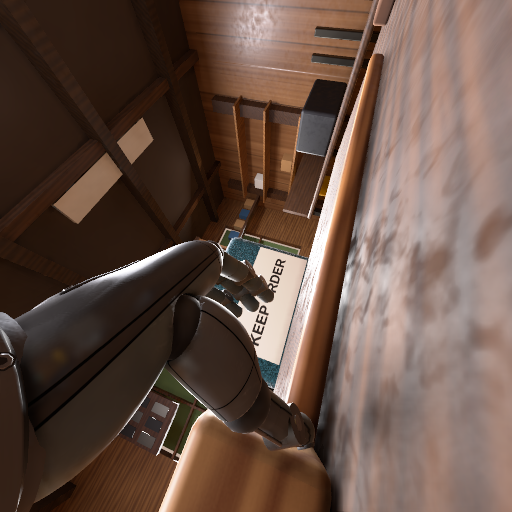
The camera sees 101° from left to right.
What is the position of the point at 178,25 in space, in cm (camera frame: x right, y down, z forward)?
(-92.9, -276.2, 250.4)

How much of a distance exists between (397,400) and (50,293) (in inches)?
109.88

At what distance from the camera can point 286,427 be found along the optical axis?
0.12m

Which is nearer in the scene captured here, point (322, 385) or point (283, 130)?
point (322, 385)

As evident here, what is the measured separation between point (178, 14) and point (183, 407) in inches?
211.67

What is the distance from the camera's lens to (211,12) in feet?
7.87

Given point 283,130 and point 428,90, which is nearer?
point 428,90

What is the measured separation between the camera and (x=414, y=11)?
36.4cm

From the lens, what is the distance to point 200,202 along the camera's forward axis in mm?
4197

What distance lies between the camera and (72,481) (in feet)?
9.51

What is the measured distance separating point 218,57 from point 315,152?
191.0 centimetres

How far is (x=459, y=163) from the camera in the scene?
121 mm

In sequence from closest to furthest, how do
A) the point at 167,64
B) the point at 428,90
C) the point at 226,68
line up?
1. the point at 428,90
2. the point at 167,64
3. the point at 226,68

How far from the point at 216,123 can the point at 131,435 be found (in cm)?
490.4

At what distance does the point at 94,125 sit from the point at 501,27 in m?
2.47

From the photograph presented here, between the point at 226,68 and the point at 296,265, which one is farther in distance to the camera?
the point at 226,68

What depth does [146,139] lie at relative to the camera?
2415mm

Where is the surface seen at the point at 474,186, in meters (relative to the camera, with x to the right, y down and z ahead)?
(0.109, -0.035, 0.104)

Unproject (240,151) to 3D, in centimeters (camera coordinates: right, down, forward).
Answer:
(-26.5, -178.7, 357.4)

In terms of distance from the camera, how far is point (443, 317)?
0.10 m

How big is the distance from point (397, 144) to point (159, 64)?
313.9 centimetres

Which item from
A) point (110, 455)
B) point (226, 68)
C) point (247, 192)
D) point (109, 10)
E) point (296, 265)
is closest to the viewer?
point (296, 265)

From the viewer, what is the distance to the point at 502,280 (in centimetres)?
7.7
